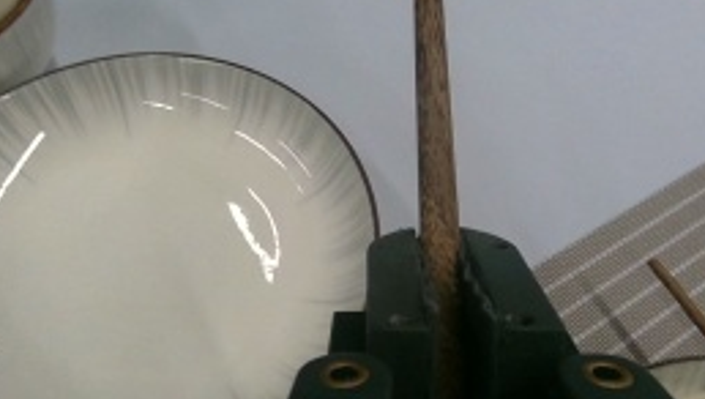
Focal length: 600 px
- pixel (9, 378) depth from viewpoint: 21.6cm
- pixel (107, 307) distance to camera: 23.9cm
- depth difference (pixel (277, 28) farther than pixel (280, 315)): 10.8cm
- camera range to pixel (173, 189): 26.8cm
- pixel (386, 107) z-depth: 31.9cm
